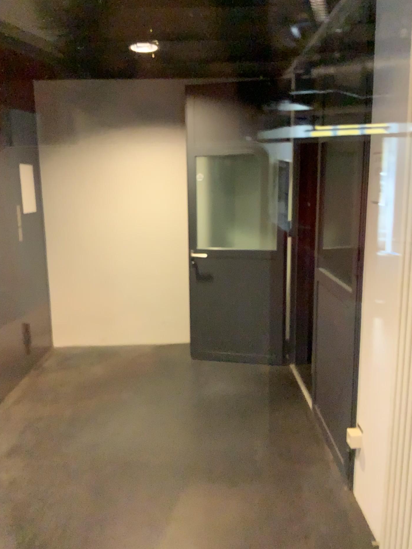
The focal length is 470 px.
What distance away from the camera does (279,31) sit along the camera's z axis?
298 cm

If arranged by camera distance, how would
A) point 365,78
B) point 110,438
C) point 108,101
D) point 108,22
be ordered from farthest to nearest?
point 108,101, point 110,438, point 108,22, point 365,78

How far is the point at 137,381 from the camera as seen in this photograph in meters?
3.90

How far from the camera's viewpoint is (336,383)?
2.64 meters

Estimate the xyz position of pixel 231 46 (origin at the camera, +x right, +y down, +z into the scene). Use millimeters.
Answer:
(178, -1603, 3290)

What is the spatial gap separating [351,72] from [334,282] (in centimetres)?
114

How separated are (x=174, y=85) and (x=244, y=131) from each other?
890mm

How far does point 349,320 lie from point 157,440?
4.77 ft

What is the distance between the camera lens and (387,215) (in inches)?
77.0

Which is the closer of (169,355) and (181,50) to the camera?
(181,50)

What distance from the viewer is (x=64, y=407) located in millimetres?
3499

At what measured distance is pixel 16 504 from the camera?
2.42 m

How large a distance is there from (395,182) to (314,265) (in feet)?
4.53

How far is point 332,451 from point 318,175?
1686mm

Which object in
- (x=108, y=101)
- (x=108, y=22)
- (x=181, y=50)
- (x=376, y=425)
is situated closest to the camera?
(x=376, y=425)

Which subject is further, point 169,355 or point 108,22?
point 169,355

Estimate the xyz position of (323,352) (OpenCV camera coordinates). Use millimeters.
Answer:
(743, 497, 2993)

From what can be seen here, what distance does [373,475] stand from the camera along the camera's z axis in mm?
2012

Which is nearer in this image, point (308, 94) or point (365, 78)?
point (365, 78)

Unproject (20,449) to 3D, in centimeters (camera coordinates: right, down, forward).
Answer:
(-116, 109, 296)

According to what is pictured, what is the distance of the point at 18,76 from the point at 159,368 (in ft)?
8.80

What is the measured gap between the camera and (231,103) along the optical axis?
13.4 feet

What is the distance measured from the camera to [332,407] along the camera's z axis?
2.72 metres
